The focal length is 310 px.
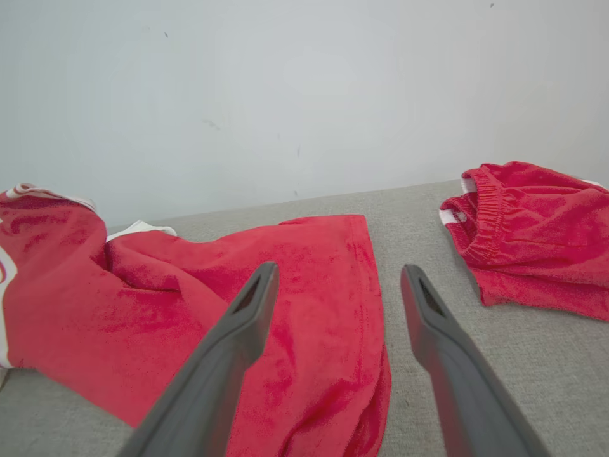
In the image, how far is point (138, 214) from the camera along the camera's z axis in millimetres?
810

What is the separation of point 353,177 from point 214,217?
338 millimetres

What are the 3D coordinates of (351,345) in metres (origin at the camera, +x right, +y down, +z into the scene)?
(0.030, 0.076, 0.201)

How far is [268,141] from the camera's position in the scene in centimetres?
66.2

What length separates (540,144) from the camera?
0.584 m

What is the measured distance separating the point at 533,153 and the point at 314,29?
19.67 inches

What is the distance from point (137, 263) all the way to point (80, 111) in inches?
23.17

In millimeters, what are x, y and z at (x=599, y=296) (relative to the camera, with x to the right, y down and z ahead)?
(196, 46, 183)

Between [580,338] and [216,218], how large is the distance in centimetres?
41.4

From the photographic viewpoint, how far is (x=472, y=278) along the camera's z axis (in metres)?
0.237

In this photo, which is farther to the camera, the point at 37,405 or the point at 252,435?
the point at 37,405

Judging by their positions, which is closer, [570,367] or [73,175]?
[570,367]

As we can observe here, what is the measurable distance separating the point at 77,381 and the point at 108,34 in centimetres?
62.0

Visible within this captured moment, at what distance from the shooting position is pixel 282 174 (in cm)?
70.0

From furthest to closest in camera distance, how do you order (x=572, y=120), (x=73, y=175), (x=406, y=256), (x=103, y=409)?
(x=73, y=175) > (x=572, y=120) > (x=406, y=256) > (x=103, y=409)

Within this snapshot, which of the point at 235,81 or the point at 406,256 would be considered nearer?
the point at 406,256

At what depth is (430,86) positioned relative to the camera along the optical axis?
1.825 ft

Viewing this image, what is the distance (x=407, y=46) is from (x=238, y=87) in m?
0.320

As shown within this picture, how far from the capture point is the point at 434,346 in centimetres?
7.6

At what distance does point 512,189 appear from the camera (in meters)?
0.235

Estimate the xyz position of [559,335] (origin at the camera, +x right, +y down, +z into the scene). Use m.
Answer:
(0.166, 0.070, 0.183)

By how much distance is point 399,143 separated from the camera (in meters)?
0.624

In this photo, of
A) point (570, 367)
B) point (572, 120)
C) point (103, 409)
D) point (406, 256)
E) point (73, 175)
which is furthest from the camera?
point (73, 175)
